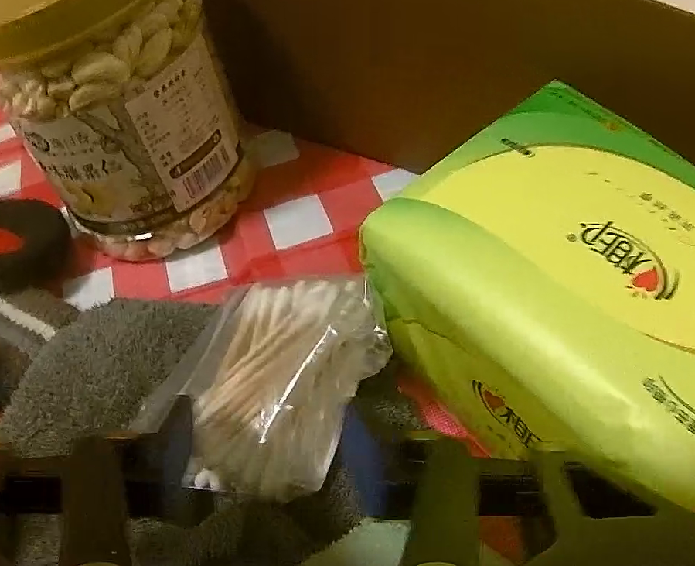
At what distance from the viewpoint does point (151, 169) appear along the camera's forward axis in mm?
223

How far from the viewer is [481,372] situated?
15.4cm

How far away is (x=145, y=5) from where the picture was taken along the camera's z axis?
7.17 inches

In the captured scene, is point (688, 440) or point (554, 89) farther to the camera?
point (554, 89)

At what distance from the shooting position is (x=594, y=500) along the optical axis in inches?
3.17

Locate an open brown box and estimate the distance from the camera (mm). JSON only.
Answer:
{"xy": [500, 46], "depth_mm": 194}

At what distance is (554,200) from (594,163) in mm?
22

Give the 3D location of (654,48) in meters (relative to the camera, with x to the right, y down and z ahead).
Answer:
(0.103, -0.074, 0.159)

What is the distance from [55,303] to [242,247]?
0.09 meters

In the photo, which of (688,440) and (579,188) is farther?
(579,188)

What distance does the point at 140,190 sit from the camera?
0.23 metres

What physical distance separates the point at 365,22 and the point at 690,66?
127mm

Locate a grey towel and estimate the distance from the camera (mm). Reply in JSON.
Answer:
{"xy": [105, 364], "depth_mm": 195}

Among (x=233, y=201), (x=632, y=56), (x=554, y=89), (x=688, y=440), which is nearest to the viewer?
(x=688, y=440)

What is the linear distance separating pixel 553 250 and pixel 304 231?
14.1 centimetres

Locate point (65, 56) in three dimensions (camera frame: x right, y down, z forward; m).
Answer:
(-0.098, -0.081, 0.177)

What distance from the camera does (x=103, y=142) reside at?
20.5 cm

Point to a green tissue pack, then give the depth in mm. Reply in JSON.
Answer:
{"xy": [601, 294], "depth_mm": 134}

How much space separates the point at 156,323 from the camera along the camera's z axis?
21.0 centimetres

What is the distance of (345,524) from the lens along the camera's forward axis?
165 mm
